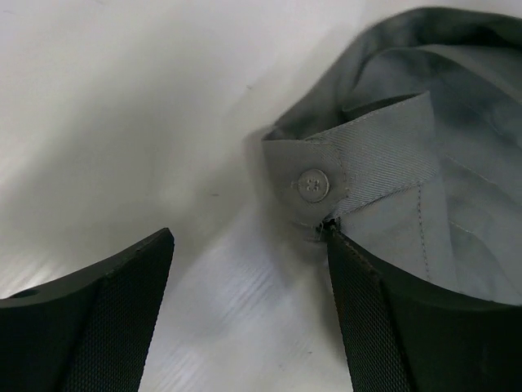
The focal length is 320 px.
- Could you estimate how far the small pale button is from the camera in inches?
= 6.2
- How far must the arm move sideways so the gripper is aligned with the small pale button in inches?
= right 1.2
